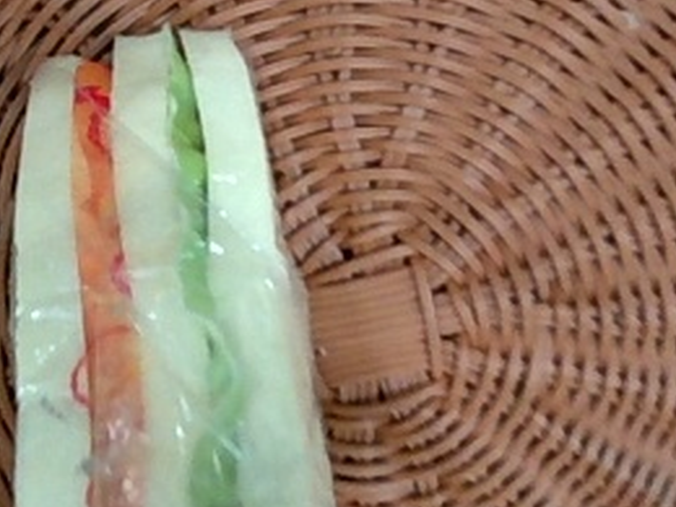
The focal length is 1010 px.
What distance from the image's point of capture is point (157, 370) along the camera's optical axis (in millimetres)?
169

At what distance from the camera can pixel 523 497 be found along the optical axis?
0.809 ft

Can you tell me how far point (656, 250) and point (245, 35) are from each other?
106 millimetres

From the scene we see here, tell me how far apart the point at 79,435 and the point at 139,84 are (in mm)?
75

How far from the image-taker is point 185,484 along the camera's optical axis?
158mm

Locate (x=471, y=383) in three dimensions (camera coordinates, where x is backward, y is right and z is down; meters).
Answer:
(-0.241, 0.032, 0.031)

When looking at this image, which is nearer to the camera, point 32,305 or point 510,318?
point 32,305

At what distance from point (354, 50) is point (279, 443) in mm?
101

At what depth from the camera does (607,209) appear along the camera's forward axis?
23.3cm

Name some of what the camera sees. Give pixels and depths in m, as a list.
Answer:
- sandwich [165, 466]: 0.160 m

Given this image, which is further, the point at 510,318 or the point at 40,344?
the point at 510,318

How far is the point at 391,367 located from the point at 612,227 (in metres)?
0.060

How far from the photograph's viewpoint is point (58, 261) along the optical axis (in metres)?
0.178

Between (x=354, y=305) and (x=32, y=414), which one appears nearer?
(x=32, y=414)

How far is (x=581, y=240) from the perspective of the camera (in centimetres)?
23.4

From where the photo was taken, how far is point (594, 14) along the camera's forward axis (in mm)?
227

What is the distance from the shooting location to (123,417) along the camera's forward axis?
164 mm

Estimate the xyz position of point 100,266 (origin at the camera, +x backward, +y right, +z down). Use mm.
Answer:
(-178, -42, 2)
